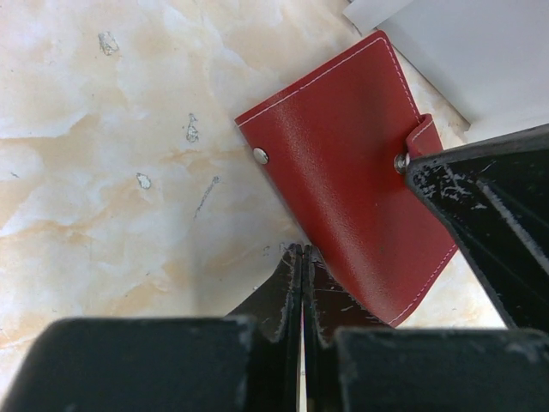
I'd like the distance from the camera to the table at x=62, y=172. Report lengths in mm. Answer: 123 millimetres
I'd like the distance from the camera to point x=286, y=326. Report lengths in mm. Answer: 74 millimetres
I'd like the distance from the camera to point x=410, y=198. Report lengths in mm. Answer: 159 millimetres
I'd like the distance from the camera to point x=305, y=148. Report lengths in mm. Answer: 143 millimetres
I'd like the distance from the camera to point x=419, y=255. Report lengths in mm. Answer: 162 millimetres
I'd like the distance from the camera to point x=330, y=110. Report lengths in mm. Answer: 145 millimetres
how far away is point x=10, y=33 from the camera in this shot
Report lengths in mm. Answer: 118 millimetres
